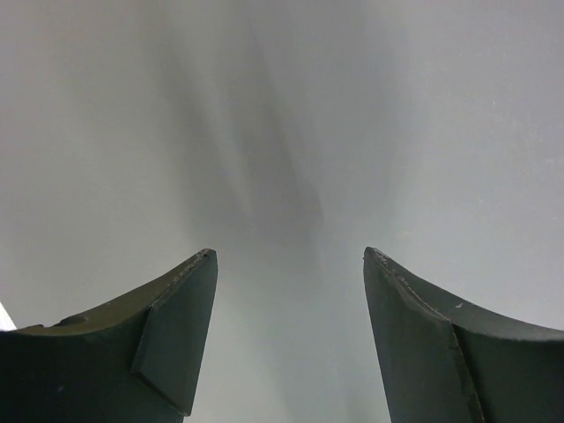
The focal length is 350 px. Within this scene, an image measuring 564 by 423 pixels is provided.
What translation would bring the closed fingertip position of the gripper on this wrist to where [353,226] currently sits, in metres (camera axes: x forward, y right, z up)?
(0.043, 0.037, 0.011)

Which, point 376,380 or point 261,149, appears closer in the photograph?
point 261,149

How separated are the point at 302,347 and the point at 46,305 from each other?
0.607 ft

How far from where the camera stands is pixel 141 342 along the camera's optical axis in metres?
0.076

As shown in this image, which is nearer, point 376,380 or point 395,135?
point 395,135

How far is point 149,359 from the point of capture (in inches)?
3.17

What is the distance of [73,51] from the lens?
178mm

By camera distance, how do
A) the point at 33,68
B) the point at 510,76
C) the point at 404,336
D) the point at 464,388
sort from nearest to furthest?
the point at 464,388
the point at 404,336
the point at 510,76
the point at 33,68

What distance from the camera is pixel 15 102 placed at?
0.191 meters

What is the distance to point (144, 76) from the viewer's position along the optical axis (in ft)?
0.583

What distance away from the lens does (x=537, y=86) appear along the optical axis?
0.158 metres

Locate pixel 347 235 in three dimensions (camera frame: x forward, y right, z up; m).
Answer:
(0.195, 0.035, -0.013)

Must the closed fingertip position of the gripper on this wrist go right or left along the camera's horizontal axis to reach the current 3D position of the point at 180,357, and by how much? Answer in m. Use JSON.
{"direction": "left", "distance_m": 0.033}

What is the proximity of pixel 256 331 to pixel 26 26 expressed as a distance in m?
0.215

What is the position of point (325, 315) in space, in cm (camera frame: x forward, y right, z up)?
(21.6, 2.5, -6.5)

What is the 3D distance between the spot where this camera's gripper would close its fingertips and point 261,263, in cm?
6.2

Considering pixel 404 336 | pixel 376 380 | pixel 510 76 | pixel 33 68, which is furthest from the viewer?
pixel 376 380

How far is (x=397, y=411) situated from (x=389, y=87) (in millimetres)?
137

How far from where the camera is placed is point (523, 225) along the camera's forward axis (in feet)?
0.593

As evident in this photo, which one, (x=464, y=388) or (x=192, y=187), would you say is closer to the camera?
(x=464, y=388)

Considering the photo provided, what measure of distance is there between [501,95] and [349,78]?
72mm

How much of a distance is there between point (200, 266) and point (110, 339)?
0.197ft

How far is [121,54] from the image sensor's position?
0.175 m

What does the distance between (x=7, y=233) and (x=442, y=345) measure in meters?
0.267

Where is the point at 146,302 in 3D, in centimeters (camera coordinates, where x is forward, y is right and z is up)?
(8.7, -3.6, -2.3)

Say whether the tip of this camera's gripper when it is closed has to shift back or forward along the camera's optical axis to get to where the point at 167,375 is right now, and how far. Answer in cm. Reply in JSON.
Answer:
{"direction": "back", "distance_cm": 5.7}

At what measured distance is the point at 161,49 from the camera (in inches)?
6.77
